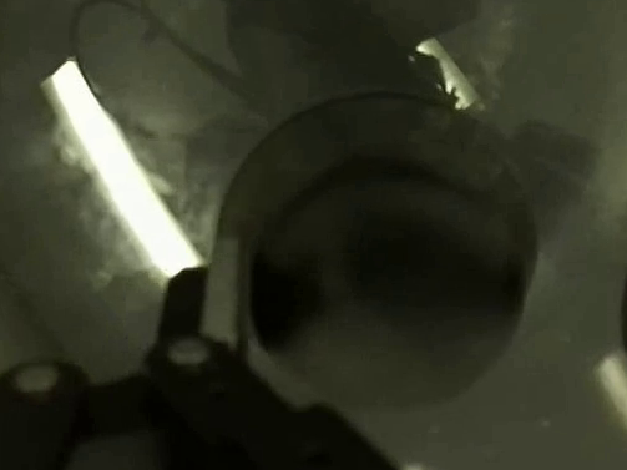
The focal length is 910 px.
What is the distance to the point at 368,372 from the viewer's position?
17.2 centimetres

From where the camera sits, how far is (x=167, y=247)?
299 mm

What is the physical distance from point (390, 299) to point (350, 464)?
75 mm

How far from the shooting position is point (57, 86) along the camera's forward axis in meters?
0.278

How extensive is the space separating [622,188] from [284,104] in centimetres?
10.5

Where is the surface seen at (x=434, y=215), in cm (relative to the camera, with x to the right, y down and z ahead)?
(2.1, -0.4, 16.2)

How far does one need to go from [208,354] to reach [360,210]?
0.166 feet

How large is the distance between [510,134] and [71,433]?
8.20 inches

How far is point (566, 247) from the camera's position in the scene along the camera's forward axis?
289mm

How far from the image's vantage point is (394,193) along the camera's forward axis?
16.0cm

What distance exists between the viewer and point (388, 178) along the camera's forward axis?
16.0cm

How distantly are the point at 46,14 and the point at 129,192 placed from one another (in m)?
0.061

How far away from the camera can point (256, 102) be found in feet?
0.937

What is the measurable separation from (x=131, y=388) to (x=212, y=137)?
0.175 metres

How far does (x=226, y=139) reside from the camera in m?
0.288

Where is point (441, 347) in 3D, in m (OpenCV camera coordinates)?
(0.023, 0.021, 0.171)

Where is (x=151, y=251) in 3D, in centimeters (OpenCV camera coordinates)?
(-5.3, 0.5, 29.8)

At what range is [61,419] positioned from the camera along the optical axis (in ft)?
0.347
